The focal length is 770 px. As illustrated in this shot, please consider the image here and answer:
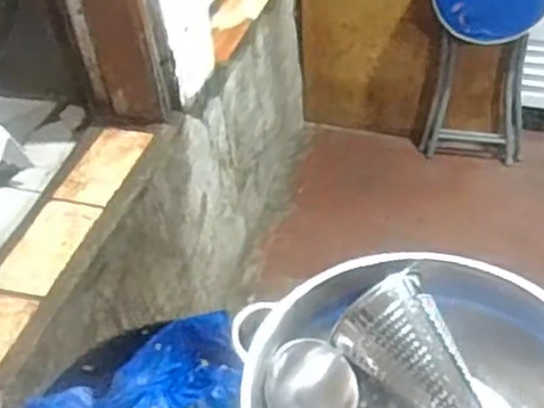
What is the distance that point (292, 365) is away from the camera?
2.411ft

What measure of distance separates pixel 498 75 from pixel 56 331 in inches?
53.84

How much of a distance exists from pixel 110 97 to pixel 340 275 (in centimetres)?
82.5

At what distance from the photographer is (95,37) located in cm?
138.4

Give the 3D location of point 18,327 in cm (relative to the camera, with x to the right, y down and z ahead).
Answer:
(-35.9, 17.7, 112.8)

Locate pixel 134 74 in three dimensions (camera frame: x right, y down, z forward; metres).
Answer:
(-0.243, -0.232, 1.401)

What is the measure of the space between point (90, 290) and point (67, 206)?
6.67 inches

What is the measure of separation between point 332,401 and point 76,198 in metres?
0.729

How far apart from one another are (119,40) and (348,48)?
0.899m

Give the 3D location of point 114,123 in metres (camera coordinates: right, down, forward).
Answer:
(-0.294, -0.153, 1.484)

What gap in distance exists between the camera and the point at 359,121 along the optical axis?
7.377ft

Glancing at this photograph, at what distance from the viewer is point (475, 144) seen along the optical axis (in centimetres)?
211.4

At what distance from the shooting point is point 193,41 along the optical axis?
147.5 centimetres

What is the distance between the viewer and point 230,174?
69.21 inches

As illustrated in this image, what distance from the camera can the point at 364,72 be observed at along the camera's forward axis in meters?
2.150

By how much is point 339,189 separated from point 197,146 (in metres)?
0.665

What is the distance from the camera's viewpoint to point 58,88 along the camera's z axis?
164.4 cm

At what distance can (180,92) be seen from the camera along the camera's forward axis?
1.441m
